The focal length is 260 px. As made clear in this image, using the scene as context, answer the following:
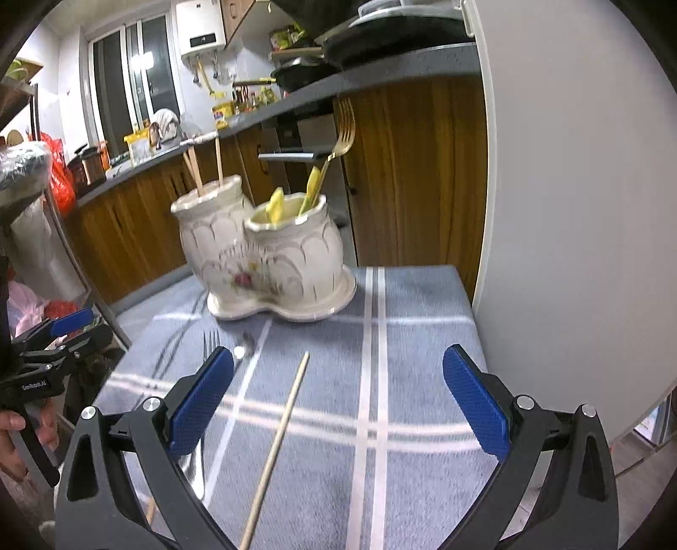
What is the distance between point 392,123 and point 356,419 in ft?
1.50

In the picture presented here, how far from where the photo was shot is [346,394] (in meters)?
0.20

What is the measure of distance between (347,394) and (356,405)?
0.56 inches

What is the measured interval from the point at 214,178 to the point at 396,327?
147.2 cm

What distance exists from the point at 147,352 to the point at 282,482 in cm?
24.9

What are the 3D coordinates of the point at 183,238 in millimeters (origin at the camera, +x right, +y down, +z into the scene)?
(-155, -40, 231)

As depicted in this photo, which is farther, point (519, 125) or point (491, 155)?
point (491, 155)

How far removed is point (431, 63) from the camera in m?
0.25

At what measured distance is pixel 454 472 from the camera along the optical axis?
0.409 feet

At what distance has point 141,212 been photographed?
1.15 metres

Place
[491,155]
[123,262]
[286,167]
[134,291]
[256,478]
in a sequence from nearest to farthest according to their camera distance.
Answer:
1. [256,478]
2. [491,155]
3. [286,167]
4. [123,262]
5. [134,291]

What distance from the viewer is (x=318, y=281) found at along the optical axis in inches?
9.43

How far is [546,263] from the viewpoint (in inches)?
6.99

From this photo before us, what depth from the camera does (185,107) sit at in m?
1.40

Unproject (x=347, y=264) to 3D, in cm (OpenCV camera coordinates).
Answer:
(3.8, -4.0, 81.1)

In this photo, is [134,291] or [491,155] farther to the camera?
[134,291]

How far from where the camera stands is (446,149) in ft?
1.12
